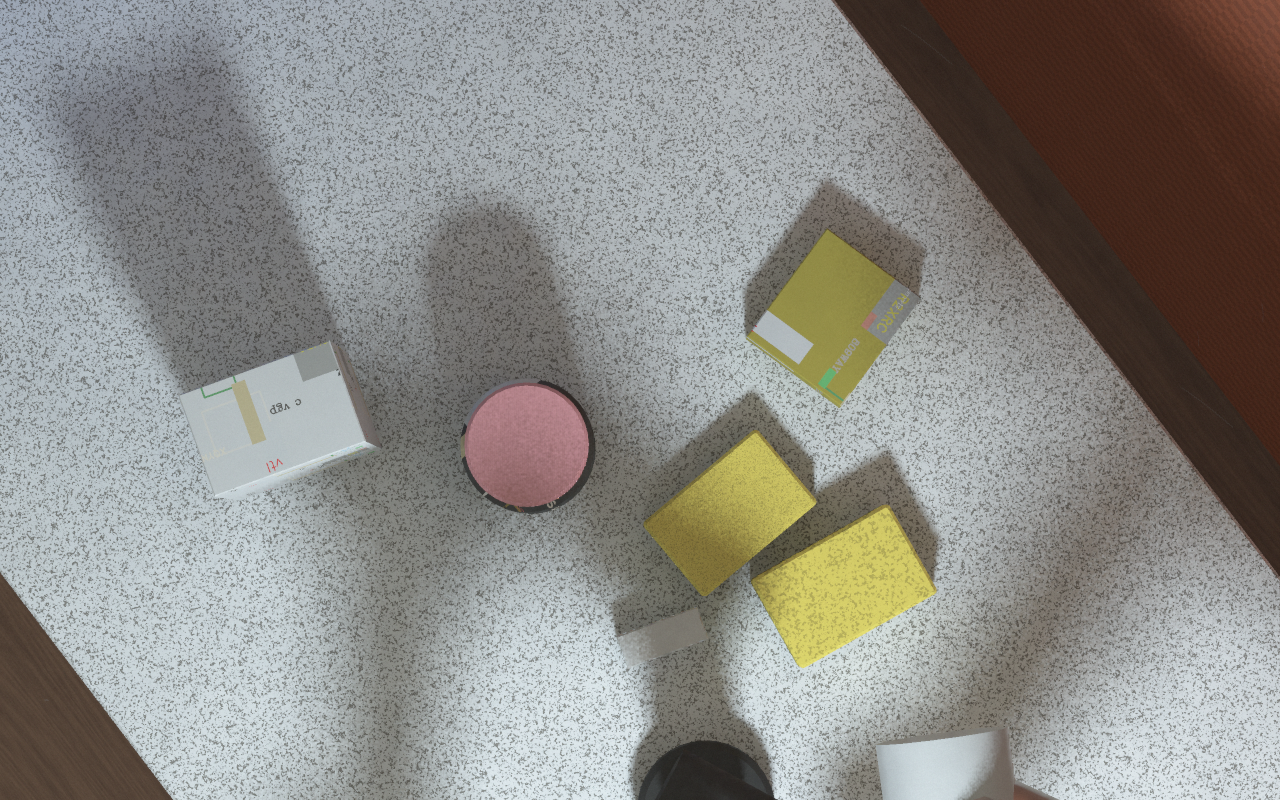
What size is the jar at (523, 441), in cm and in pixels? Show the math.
Real size ≈ 8.4 cm
Endpoints: (480, 398), (576, 494)
Size in the image = √((576 - 480)² + (494 - 398)²) = 136 px
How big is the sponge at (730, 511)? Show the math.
Real size ≈ 9.3 cm
Endpoints: (673, 560), (786, 465)
Size in the image = √((786 - 673)² + (560 - 465)²) = 148 px
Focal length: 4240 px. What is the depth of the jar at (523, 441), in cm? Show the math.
Depth = focal length · real size / size in the image = 4240 · 8.4 / 136 = 261.9 cm
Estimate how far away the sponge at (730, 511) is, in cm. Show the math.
Depth = focal length · real size / size in the image = 4240 · 9.3 / 148 = 266.4 cm
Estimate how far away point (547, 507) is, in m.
2.60
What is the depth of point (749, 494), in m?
2.66
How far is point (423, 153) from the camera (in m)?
2.70
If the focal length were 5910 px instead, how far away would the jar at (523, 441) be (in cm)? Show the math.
Depth = focal length · real size / size in the image = 5910 · 8.4 / 136 = 365.0 cm
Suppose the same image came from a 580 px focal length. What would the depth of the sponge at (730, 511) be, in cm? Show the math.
Depth = focal length · real size / size in the image = 580 · 9.3 / 148 = 36.4 cm
